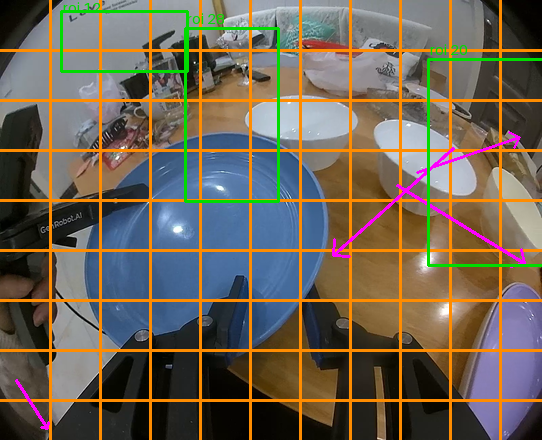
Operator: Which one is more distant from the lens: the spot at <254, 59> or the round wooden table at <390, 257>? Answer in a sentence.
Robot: Comparing how far the spot at <254, 59> and the round wooden table at <390, 257> are from the camera, the farther is the spot at <254, 59>.
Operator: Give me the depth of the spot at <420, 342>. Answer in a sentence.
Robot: The distance between the lens and the spot at <420, 342> is 11.5 centimetres.
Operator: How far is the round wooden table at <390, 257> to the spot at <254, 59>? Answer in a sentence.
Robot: Between the round wooden table at <390, 257> and the spot at <254, 59>, the distance is 169.5 centimetres.
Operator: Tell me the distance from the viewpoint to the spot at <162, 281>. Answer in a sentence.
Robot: The estimated depth of the spot at <162, 281> from the camera is 14.4 centimetres.
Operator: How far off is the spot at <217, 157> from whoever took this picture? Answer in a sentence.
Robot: Relative to the camera, the spot at <217, 157> sits at a depth of 18.6 centimetres.
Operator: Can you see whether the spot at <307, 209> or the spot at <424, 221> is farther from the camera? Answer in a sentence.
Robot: Between the spot at <424, 221> and the spot at <307, 209>, the one that lies farther from the camera is the spot at <424, 221>.
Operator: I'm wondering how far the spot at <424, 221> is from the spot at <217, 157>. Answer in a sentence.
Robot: Taking depth into account, the spot at <217, 157> and the spot at <424, 221> are 22.1 centimetres apart.
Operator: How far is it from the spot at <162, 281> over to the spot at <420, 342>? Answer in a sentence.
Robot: The distance from the spot at <162, 281> to the spot at <420, 342> is 21.2 centimetres.
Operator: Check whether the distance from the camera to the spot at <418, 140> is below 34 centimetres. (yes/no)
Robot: yes
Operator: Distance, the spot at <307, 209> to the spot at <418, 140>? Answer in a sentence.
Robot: Measured in 3D, the distance from the spot at <307, 209> to the spot at <418, 140> is 18.0 centimetres.
